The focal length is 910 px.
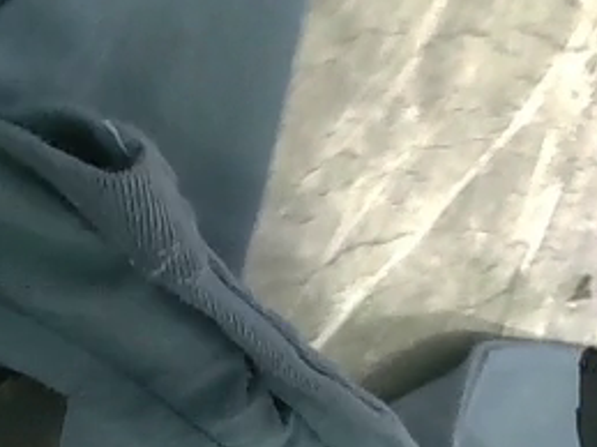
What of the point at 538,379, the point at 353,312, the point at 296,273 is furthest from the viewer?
the point at 538,379

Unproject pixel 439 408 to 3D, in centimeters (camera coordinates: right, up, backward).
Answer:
(4.1, -5.4, -26.0)

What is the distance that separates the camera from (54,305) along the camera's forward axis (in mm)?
135

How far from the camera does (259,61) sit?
0.547ft

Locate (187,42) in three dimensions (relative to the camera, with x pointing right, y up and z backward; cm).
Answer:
(-1.8, 3.0, -15.3)

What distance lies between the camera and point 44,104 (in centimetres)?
13.3

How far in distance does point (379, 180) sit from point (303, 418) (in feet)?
0.19

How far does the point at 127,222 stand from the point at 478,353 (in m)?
0.17

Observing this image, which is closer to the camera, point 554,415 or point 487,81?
point 487,81

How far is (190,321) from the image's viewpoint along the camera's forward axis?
0.15 metres

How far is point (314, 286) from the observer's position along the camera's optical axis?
206mm

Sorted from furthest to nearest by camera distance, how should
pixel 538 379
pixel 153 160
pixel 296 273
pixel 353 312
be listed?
pixel 538 379
pixel 353 312
pixel 296 273
pixel 153 160

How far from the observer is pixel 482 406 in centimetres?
28.9

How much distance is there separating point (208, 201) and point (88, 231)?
37 millimetres

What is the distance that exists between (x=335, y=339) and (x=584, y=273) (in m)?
0.15

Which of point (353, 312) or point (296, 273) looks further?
point (353, 312)

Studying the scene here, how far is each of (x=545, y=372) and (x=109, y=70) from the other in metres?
0.23

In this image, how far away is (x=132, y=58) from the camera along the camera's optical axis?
146 millimetres

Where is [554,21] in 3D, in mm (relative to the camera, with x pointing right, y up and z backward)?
(72, 57, -251)

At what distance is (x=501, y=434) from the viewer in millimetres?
306

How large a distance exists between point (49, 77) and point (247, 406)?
0.08 metres

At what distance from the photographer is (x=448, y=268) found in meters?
0.25

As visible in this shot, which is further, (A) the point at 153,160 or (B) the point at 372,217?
(B) the point at 372,217
